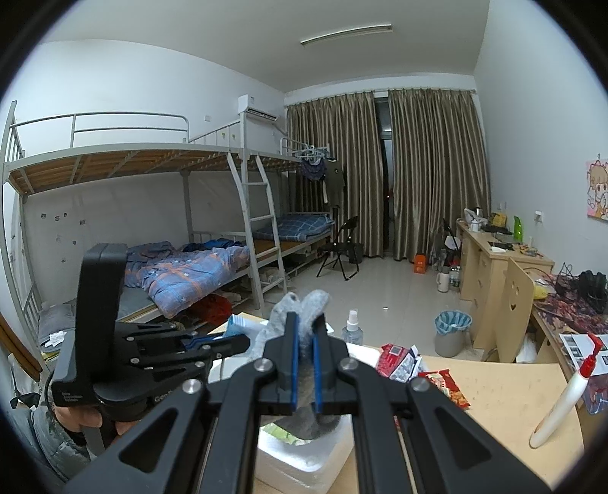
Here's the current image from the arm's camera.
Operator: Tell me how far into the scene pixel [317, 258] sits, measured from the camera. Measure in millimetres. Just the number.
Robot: 3646
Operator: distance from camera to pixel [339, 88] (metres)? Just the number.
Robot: 3.172
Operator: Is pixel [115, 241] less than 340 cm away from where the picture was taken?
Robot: Yes.
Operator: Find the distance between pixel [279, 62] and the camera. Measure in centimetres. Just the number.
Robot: 255.2
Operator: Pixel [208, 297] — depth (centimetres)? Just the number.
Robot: 189.3
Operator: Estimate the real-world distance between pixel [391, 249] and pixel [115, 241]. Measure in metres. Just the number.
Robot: 3.848
